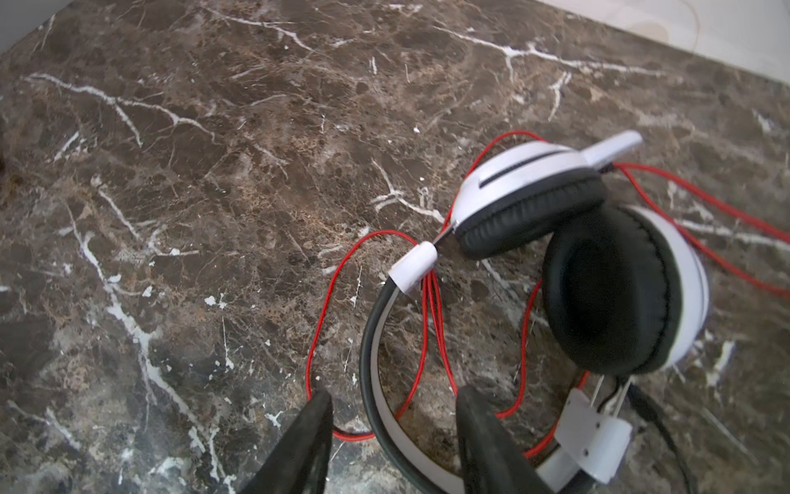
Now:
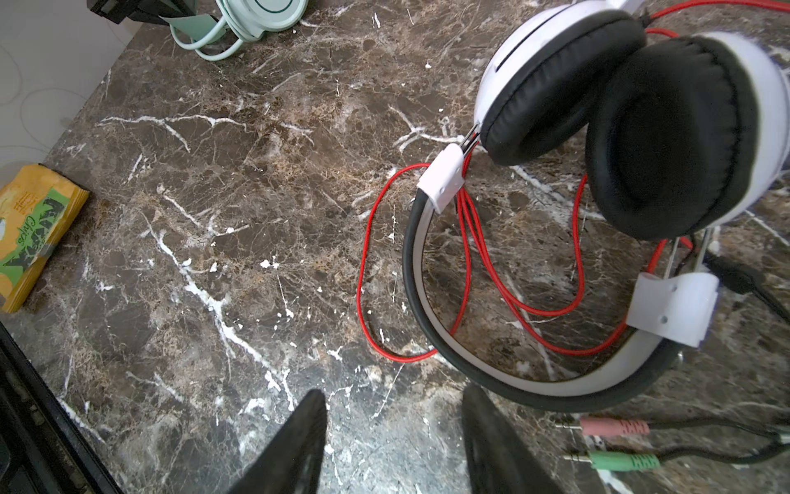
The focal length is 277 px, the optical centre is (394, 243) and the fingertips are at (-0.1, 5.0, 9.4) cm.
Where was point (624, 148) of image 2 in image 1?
[576, 276]
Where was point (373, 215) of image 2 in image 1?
[338, 272]
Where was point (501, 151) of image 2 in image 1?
[471, 254]
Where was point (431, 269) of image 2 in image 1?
[388, 343]
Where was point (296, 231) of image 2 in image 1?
[252, 270]
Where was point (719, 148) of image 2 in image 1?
[650, 330]
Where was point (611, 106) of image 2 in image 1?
[571, 240]
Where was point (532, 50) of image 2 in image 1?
[514, 185]
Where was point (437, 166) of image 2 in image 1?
[410, 259]
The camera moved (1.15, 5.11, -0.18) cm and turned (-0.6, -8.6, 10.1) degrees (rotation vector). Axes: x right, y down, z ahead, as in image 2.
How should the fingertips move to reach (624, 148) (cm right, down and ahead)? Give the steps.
In image 1: (576, 276)
Lens distortion: small, but non-square pixels can throw off triangulation
Depth ≈ 17.6 cm
Right of the camera ≈ 14.6 cm
Down from the camera ≈ -5.6 cm
Offset = (right, down, depth) − fingertips = (14.6, -5.6, 17.6) − (-0.1, 5.0, 9.4) = (14.7, -10.6, 8.2) cm
Between the fingers? no
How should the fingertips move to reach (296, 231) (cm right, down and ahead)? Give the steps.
In image 1: (252, 270)
Lens distortion: small
With the camera's turn undone = (252, 270) rotated by (0.6, 8.6, -10.1) degrees = (307, 285)
Disparity in y = 285 − 231 = 54 px
Pixels from centre = 285 − 243 = 42 px
Depth = (focal length × move down − pixels from centre × move ahead) ÷ disparity = (277 × 5.11 − 42 × (-0.18)) ÷ 54 = (1415.47 − (-7.56)) ÷ 54 = 1423.03 ÷ 54 = 26.4 cm
Right of the camera = (x − centre x) × depth ÷ focal length = (296 − 394) × 26.4 ÷ 277 = -9.3 cm
Down from the camera = (y − centre y) × depth ÷ focal length = (231 − 243) × 26.4 ÷ 277 = -1.1 cm
Offset = (right, down, depth) − fingertips = (-9.3, -1.1, 26.4) − (-0.1, 5.0, 9.4) = (-9.2, -6.1, 17.0) cm
Between the fingers? no
